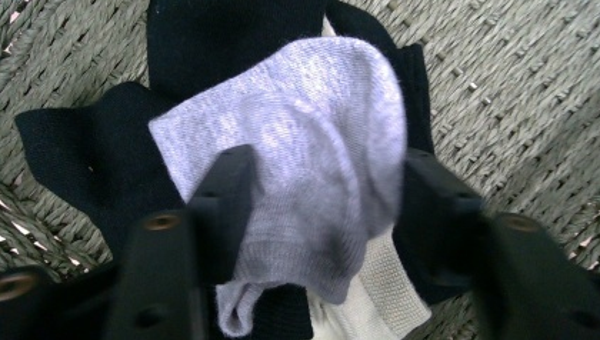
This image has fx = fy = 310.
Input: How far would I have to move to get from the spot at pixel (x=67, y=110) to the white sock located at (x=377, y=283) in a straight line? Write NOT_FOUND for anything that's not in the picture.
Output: The distance separating the spot at pixel (x=67, y=110) and the white sock located at (x=377, y=283) is roughly 13.9 cm.
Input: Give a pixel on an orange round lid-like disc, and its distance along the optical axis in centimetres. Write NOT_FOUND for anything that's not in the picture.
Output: NOT_FOUND
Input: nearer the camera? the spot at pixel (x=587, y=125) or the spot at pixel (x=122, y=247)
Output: The nearer to the camera, of the spot at pixel (x=587, y=125) and the spot at pixel (x=122, y=247), is the spot at pixel (x=122, y=247).
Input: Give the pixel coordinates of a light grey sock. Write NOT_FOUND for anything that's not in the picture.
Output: (x=306, y=142)
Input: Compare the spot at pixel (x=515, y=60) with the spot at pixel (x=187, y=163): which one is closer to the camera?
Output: Between the spot at pixel (x=515, y=60) and the spot at pixel (x=187, y=163), the one that comes first in depth is the spot at pixel (x=187, y=163).
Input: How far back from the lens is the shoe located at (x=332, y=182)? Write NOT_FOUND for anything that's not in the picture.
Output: NOT_FOUND
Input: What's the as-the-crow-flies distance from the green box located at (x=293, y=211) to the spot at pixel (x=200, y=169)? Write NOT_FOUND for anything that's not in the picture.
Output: NOT_FOUND
